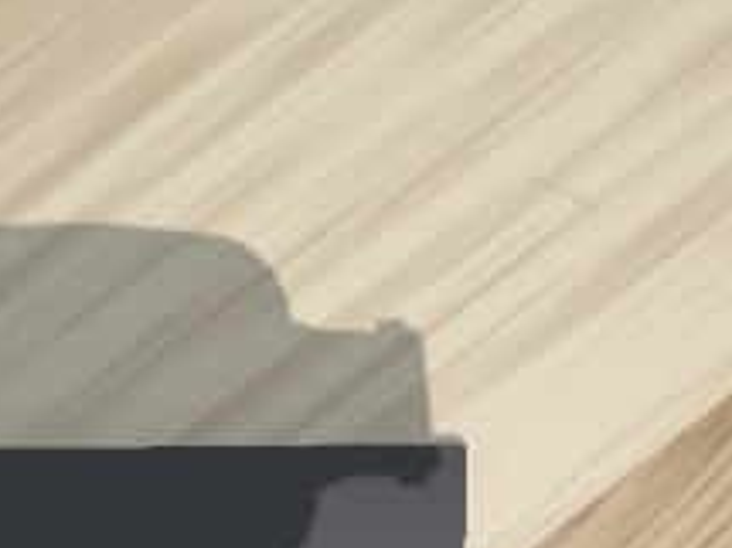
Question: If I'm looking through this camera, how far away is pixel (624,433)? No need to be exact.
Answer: 22 centimeters

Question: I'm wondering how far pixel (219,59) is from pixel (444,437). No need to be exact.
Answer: 7 centimeters

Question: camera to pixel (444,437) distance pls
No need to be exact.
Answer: 21 centimeters

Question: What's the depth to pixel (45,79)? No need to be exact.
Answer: 20 centimeters

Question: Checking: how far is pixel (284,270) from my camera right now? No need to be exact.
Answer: 21 centimeters

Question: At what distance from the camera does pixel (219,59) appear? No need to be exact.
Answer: 20 centimeters

